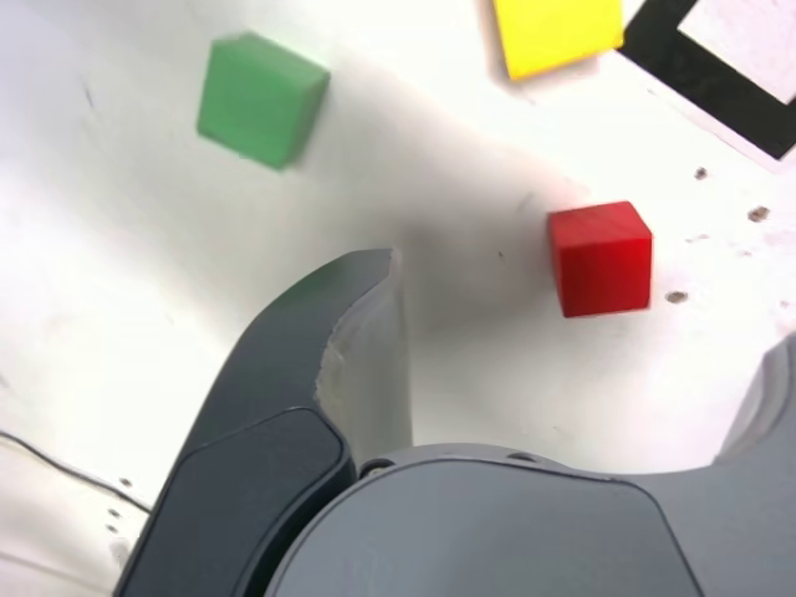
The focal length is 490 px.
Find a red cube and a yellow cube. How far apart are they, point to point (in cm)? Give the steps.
Red cube: at (600, 259), depth: about 21.8 cm
Yellow cube: at (557, 35), depth: about 17.2 cm
Difference in the image plane: about 8.4 cm
Depth difference = 21.8 - 17.2 = 4.6 cm
Distance = sqrt(difference in the image plane^2 + depth difference^2) = sqrt(8.4^2 + 4.6^2) = 9.6 cm
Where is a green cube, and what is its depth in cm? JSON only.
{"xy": [261, 98], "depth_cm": 19.6}
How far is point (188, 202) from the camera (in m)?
0.27
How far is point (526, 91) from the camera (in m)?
0.22
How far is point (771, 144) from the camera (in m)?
0.22
